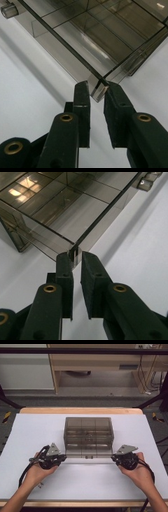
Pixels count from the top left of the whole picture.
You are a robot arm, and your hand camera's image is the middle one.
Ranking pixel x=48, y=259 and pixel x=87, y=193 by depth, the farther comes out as pixel x=87, y=193.
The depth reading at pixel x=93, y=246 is 17 cm.
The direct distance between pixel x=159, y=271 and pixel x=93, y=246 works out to 7 cm.
